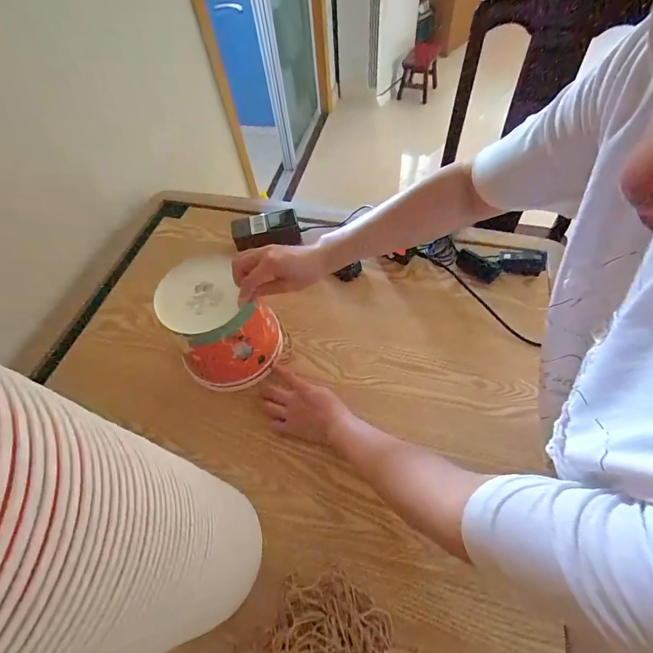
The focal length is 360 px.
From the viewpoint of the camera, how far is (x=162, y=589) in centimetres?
26.1

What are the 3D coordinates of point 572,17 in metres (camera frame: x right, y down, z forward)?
(0.580, -0.729, 0.852)

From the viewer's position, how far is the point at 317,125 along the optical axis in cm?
231.3

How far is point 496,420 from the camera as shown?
1.717 feet

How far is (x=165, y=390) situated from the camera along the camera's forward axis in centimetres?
59.3

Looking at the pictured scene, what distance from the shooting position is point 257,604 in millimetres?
423

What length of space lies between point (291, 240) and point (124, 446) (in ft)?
1.77

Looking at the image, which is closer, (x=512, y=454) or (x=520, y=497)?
(x=520, y=497)

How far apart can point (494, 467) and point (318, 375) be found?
0.28 meters

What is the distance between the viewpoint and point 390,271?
2.236ft

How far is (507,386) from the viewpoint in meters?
0.55

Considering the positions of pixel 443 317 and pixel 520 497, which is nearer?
pixel 520 497

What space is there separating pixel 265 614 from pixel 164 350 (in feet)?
1.41

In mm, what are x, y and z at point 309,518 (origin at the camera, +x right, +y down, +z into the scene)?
(-22, 255, 479)

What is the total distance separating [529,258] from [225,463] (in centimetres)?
61.1

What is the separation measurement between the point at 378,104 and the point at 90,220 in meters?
2.04

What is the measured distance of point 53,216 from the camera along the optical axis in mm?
1038

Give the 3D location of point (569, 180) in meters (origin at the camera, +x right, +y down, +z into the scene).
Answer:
(0.227, -0.137, 0.339)

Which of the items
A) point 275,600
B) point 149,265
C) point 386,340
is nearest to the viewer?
point 275,600

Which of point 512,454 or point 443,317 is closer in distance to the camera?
point 512,454

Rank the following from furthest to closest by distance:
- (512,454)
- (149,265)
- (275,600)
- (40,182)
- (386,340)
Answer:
(40,182) > (149,265) > (386,340) > (512,454) > (275,600)

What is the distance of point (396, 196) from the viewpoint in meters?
0.46

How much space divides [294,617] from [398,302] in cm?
47.6
